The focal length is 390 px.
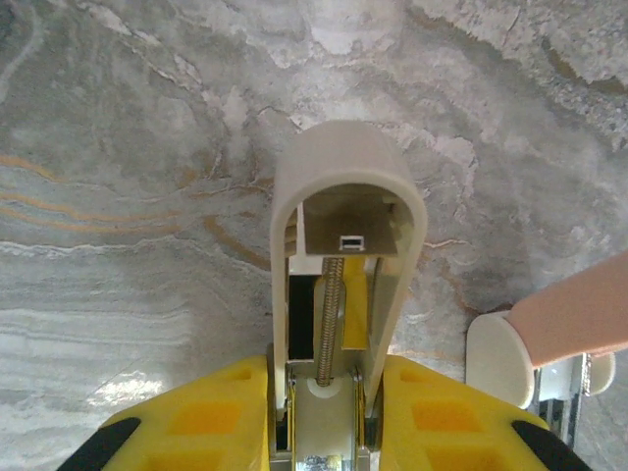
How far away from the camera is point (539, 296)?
0.090 meters

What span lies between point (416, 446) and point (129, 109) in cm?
8.9

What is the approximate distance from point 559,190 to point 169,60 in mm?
115

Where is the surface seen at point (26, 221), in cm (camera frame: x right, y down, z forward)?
(-6.6, -0.3, 8.6)

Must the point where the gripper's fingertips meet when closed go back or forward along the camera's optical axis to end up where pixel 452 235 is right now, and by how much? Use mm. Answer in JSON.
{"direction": "forward", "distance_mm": 18}

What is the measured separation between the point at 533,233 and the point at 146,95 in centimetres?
11.3

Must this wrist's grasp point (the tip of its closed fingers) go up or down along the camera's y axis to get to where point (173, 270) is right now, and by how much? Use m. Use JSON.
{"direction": "up", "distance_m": 0.026}

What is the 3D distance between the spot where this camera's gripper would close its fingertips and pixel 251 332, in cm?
2.4

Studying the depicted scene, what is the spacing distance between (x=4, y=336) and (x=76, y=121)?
0.053 metres

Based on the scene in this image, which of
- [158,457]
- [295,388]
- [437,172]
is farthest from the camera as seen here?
[437,172]

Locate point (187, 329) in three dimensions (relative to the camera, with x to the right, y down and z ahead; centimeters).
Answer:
(-3.4, 2.4, 9.9)

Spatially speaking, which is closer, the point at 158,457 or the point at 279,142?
the point at 158,457

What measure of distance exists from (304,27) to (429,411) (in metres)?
0.088

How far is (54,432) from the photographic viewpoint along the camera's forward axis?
96 millimetres

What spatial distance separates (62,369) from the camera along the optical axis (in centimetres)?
9.4

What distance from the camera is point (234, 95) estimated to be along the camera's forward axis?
0.092 m

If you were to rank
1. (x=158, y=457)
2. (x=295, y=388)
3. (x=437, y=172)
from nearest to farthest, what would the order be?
(x=158, y=457), (x=295, y=388), (x=437, y=172)

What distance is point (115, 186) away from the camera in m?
0.089

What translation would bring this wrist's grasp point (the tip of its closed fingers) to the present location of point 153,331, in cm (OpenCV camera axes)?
(-4.3, -1.1, 0.4)

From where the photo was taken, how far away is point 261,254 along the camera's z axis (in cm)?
10.0

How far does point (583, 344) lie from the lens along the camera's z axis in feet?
0.257

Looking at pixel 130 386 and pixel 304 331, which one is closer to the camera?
pixel 304 331

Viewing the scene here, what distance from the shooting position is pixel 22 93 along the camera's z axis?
8.2 centimetres

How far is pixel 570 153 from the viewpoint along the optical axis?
115 millimetres

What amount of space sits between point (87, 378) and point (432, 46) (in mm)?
122

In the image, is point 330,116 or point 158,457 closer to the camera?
point 158,457

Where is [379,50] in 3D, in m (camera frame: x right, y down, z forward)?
(0.015, -0.047, 0.097)
